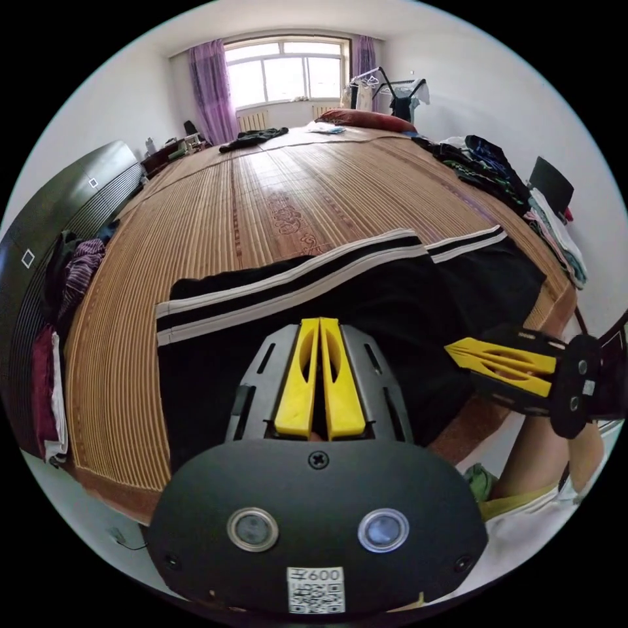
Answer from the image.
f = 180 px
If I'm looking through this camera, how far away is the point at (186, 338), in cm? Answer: roughly 21.5 cm
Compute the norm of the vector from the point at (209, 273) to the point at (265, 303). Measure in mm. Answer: roughly 208 mm
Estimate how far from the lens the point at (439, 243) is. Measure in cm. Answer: roughly 37.0 cm
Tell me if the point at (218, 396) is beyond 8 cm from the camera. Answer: yes
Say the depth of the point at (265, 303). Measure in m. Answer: roughly 0.238 m
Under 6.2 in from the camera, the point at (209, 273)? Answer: no
